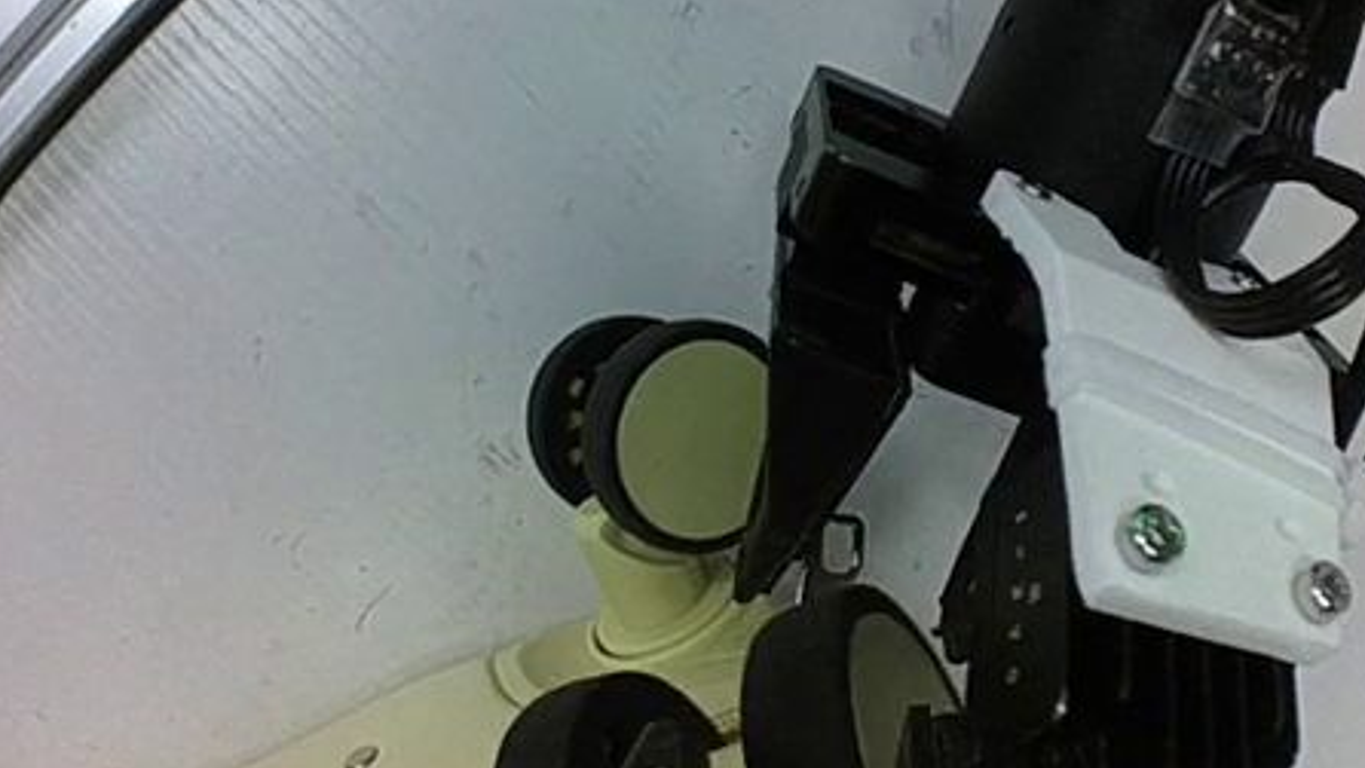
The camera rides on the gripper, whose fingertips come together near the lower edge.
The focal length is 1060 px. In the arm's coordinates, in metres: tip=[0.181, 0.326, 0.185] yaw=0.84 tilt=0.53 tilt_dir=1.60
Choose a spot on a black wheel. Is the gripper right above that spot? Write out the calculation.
Black wheel: pixel (855, 723)
Going straight down, the gripper lands at: (779, 729)
Gap right in the picture: about 0.008 m
Gap up in the picture: about 0.000 m
Picture right, in the arm's axes = (cos(yaw), sin(yaw)) = (cos(0.84), sin(0.84)) = (0.667, 0.745)
Picture up, in the arm's axes = (-sin(yaw), cos(yaw)) = (-0.745, 0.667)
Move = gap right * picture right + gap up * picture up = 0.008 * (0.667, 0.745) + 0.000 * (-0.745, 0.667) = (0.005, 0.006) m
Goal = tip + move = (0.181, 0.326) + (0.005, 0.006) = (0.186, 0.332) m
Length of the move = sqrt(0.005^2 + 0.006^2) = 0.008 m
Lined up (within 0.02 m)? 0.008 < 0.02, so yes
